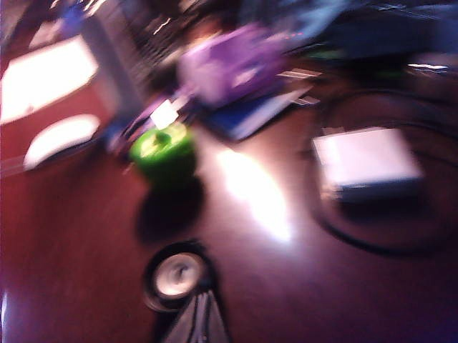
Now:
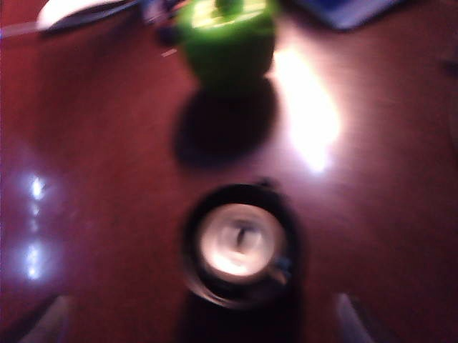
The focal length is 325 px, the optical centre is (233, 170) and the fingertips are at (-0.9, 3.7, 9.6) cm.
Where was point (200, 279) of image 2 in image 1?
[159, 303]
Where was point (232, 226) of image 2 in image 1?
[174, 268]
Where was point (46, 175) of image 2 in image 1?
[43, 266]
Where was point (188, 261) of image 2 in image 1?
[150, 295]
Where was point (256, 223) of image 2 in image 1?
[188, 263]
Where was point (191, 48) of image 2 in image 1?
[142, 166]
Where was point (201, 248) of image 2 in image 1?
[157, 285]
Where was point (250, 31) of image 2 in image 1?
[176, 153]
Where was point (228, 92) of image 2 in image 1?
[170, 189]
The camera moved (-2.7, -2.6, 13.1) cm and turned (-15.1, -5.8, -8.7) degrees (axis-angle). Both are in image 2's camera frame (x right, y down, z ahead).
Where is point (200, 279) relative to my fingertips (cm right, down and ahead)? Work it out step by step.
In image 1: (159, 303)
Lens distortion: small
Without the rotation = (159, 303) rotated by (15.1, 5.8, 8.7) degrees = (185, 200)
Shift in y = 200 - 279 = -79 px
Pixels from centre = 200 - 170 = 30 px
Depth = (focal length * move down - pixels from centre * move ahead) / shift = (325 * (-2.6) - 30 * 13.1) / (-79) = (-845 - 393) / (-79) = -1238 / (-79) = 15.7 cm
Right of the camera = (x - centre x) * depth / focal length = (200 - 233) * 15.7 / 325 = -1.6 cm
Down from the camera = (y - centre y) * depth / focal length = (279 - 170) * 15.7 / 325 = 5.3 cm
Offset = (right, down, depth) - fingertips = (-1.6, 5.3, 15.7) - (-0.9, 3.7, 9.6) = (-0.7, 1.6, 6.1) cm
Is that point where the fingertips would close? no
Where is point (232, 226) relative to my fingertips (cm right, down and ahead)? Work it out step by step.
In image 1: (174, 268)
Lens distortion: small
Without the rotation = (174, 268) rotated by (15.1, 5.8, 8.7) degrees = (202, 172)
Shift in y = 172 - 226 = -54 px
Pixels from centre = 172 - 170 = 2 px
Depth = (focal length * move down - pixels from centre * move ahead) / shift = (325 * (-2.6) - 2 * 13.1) / (-54) = (-845 - 26.2) / (-54) = -871.2 / (-54) = 16.1 cm
Right of the camera = (x - centre x) * depth / focal length = (232 - 233) * 16.1 / 325 = 0.0 cm
Down from the camera = (y - centre y) * depth / focal length = (226 - 170) * 16.1 / 325 = 2.8 cm
Offset = (right, down, depth) - fingertips = (0.0, 2.8, 16.1) - (-0.9, 3.7, 9.6) = (0.9, -0.9, 6.5) cm
Is that point where the fingertips would close? no
